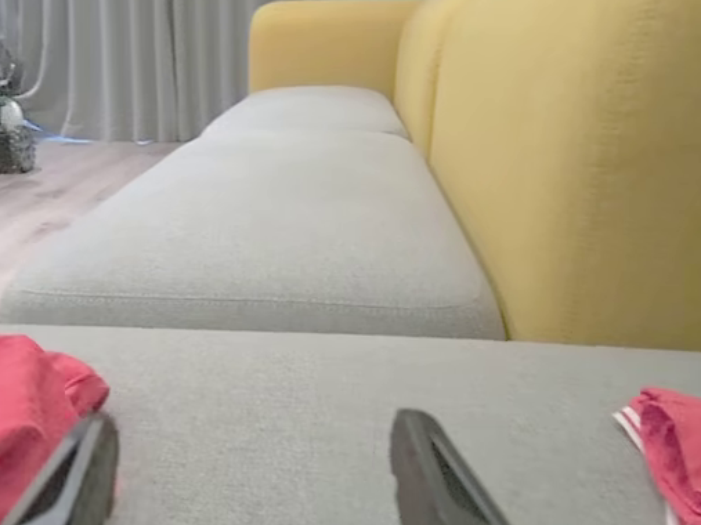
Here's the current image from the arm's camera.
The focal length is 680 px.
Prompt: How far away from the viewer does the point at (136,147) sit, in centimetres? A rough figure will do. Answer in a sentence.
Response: Seen from the camera, the point at (136,147) lies at a depth of 372 centimetres.

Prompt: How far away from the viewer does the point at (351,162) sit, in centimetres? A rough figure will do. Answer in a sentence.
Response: Seen from the camera, the point at (351,162) lies at a depth of 124 centimetres.

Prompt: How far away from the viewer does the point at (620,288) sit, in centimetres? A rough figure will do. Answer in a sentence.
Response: Seen from the camera, the point at (620,288) lies at a depth of 66 centimetres.

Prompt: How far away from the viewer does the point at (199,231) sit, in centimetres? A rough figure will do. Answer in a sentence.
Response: Seen from the camera, the point at (199,231) lies at a depth of 83 centimetres.

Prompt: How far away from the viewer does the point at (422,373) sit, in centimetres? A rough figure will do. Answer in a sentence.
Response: Seen from the camera, the point at (422,373) lies at a depth of 46 centimetres.

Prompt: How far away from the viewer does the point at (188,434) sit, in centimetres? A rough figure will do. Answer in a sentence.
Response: Seen from the camera, the point at (188,434) lies at a depth of 37 centimetres.

